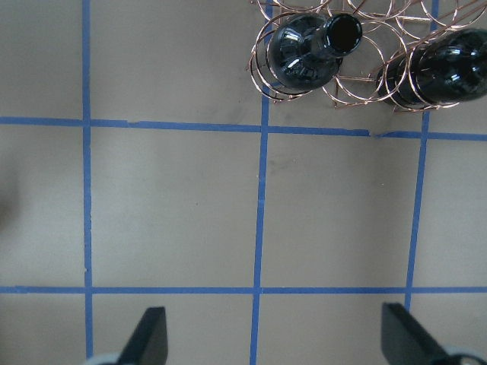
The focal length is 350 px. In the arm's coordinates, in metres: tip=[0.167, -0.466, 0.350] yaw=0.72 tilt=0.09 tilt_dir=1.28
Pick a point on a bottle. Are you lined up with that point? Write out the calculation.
Bottle: pixel (308, 45)
Where the gripper would land: (235, 207)
Error right in the image ≈ 0.057 m
Error up in the image ≈ 0.164 m
Image right, in the arm's axes = (cos(yaw), sin(yaw)) = (cos(0.72), sin(0.72)) = (0.752, 0.659)
Image up, in the arm's axes = (-sin(yaw), cos(yaw)) = (-0.659, 0.752)
Move = error right · image right + error up · image up = 0.057 · (0.752, 0.659) + 0.164 · (-0.659, 0.752) = (-0.065, 0.161) m
Goal = tip + move = (0.167, -0.466) + (-0.065, 0.161) = (0.102, -0.305) m
Distance to move = √((-0.065)² + 0.161²) = 0.174 m
Lined up (within 0.02 m)? 0.174 ≥ 0.02, so no
